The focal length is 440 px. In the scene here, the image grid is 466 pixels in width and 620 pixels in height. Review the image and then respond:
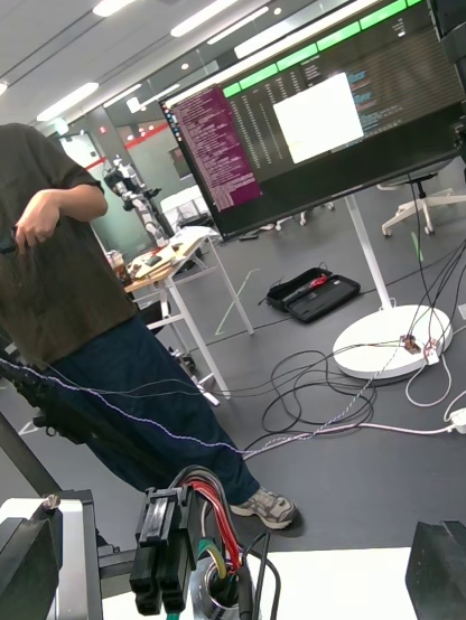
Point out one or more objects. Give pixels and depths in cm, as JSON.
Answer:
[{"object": "socket", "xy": [214, 606], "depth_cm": 19.8}, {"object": "black plug", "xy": [159, 550], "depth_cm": 9.3}]

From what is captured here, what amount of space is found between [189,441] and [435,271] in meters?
1.491

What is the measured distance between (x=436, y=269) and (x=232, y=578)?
223.6 cm

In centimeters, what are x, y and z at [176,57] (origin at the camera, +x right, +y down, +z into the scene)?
(-57.3, -256.3, 450.3)

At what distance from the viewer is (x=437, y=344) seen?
1549mm

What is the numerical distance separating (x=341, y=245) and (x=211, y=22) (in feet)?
9.268

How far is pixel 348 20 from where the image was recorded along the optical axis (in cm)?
142.1

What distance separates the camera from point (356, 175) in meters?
1.626

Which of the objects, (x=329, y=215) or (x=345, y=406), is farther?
(x=329, y=215)

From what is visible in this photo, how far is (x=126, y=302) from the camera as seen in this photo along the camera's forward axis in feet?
4.649

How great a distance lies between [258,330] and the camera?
2.516 metres

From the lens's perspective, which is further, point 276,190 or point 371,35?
point 276,190

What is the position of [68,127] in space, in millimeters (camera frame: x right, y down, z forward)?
(-1771, -1978, 4789)

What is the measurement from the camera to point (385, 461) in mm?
1277

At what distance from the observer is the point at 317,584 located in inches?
16.31

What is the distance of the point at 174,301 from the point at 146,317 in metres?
0.178

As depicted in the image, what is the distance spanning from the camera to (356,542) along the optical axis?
3.613 feet

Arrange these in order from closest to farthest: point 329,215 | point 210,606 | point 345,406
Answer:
point 210,606 < point 345,406 < point 329,215
